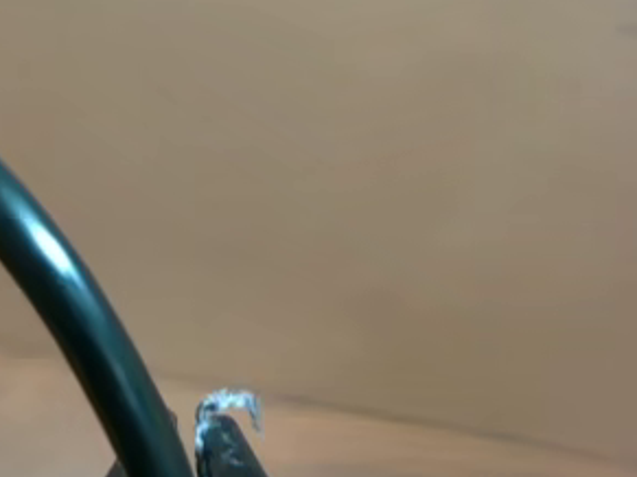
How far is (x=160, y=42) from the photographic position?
1.742 ft

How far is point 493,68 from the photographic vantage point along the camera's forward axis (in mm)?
617

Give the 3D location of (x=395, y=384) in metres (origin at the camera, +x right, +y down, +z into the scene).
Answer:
(0.086, 0.171, 0.882)

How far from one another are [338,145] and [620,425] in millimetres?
645

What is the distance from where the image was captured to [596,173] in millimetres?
723

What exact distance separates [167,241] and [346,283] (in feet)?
0.642

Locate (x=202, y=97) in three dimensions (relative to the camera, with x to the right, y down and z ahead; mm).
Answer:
(-95, -116, 571)

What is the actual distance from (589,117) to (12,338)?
0.594m

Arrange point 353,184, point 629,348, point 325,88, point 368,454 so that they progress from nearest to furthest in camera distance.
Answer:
point 325,88
point 353,184
point 368,454
point 629,348

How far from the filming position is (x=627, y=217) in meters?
0.774

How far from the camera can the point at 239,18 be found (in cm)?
53.2

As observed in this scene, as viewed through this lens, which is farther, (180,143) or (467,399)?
(467,399)

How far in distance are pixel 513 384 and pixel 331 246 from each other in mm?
353

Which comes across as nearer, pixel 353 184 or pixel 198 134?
pixel 198 134

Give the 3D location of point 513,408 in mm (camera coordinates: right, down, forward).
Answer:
(239, 212, 964)

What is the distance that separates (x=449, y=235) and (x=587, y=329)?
25.5cm

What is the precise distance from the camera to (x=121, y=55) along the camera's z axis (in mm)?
530

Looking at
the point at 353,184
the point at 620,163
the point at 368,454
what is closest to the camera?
the point at 353,184

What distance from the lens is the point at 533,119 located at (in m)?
0.663

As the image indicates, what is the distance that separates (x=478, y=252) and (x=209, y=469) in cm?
70.7

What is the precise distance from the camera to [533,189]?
2.358 feet

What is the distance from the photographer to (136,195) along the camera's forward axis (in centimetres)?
62.1

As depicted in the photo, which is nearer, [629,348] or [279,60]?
[279,60]
